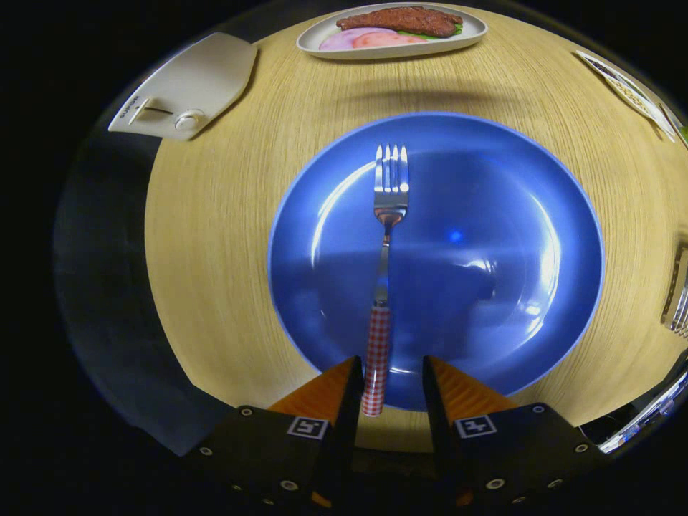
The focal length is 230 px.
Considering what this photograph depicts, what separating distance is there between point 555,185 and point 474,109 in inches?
3.41

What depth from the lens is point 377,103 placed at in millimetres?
141

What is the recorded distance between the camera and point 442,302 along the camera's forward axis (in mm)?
136

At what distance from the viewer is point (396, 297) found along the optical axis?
0.481 ft

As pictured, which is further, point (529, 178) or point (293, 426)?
point (529, 178)

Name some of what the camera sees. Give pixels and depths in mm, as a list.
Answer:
- wooden desk [215, 251]: 218 mm
- round blue plate [502, 215]: 115 mm
- steel fork [385, 287]: 131 mm

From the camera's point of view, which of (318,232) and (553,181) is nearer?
(553,181)

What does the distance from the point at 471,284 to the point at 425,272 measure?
31 mm

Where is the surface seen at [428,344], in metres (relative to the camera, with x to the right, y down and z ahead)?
(0.055, 0.068, 0.143)

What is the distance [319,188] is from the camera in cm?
14.2

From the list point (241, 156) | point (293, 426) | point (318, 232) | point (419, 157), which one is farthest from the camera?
point (241, 156)

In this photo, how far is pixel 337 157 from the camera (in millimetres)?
127

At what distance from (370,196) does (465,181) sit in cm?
6.0

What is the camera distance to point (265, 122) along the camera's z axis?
7.06 inches

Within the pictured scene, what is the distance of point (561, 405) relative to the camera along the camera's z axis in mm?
102

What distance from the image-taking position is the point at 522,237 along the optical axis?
0.111 meters

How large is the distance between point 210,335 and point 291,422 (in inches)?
9.70

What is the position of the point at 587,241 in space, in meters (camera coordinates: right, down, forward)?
(0.132, -0.013, 0.077)
